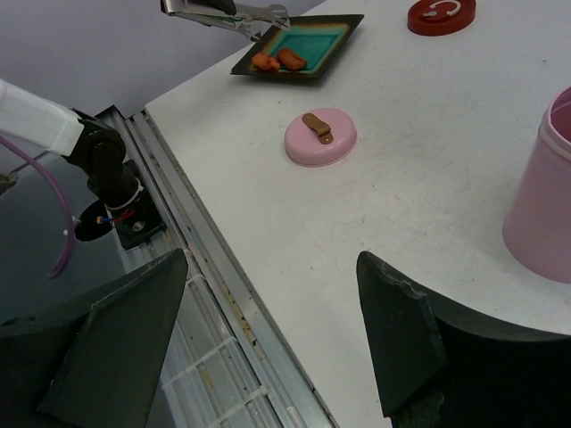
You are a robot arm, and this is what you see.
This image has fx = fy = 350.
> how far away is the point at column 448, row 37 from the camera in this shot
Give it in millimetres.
606 millimetres
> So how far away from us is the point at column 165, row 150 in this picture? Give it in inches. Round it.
26 inches
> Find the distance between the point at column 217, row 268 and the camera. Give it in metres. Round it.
0.46 metres
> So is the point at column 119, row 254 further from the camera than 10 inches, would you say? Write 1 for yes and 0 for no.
1
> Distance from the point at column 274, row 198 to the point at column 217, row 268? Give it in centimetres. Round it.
13 centimetres
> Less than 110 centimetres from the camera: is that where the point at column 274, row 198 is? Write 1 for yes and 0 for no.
1
